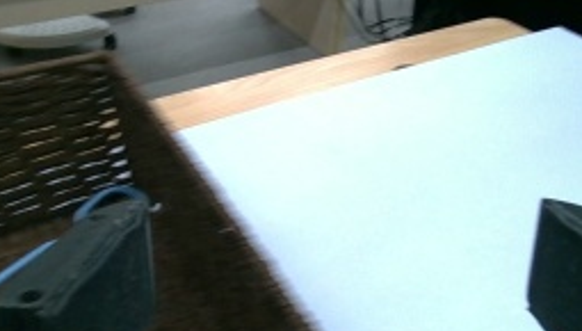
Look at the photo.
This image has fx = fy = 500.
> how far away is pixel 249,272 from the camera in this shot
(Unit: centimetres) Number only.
22.2
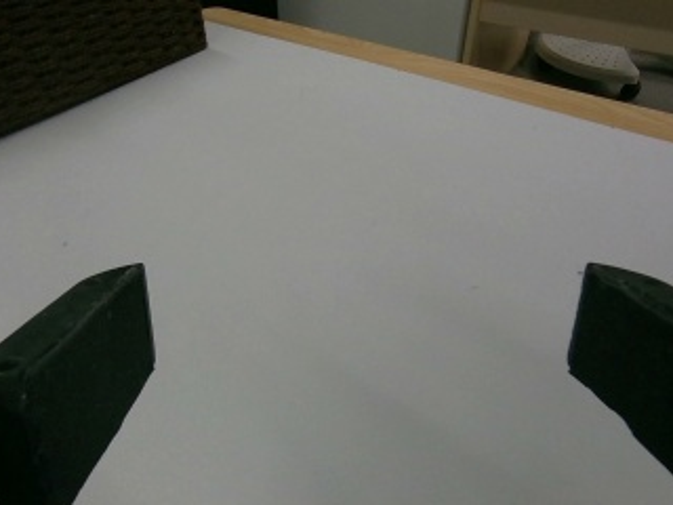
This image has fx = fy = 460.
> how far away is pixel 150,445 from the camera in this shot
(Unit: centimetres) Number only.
19.4
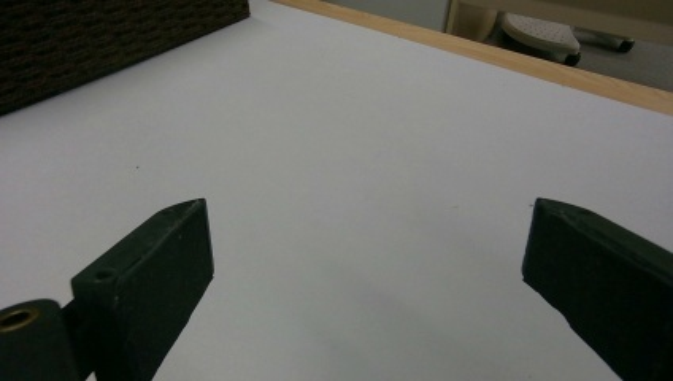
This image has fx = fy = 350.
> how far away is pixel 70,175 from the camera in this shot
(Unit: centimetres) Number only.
28.0
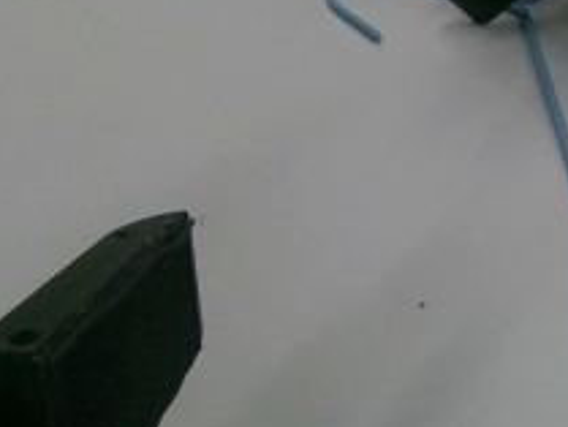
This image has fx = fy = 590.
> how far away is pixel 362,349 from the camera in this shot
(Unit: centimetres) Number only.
18.9
